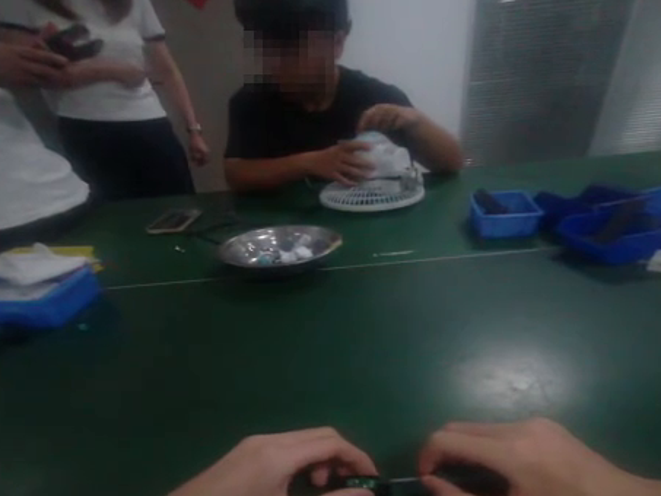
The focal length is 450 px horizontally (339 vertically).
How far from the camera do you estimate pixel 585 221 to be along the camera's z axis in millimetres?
695

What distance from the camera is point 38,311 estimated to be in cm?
61.7

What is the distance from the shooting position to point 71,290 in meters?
0.66

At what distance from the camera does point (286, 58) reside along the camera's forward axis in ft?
4.05

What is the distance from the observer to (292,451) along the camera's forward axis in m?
0.26

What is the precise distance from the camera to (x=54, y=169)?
111.0 cm

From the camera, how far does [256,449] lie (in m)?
0.26

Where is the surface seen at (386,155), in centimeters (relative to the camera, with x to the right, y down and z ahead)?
(11.2, -22.5, 97.6)

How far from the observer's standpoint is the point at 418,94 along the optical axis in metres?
3.78

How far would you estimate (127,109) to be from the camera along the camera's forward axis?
1.79 metres
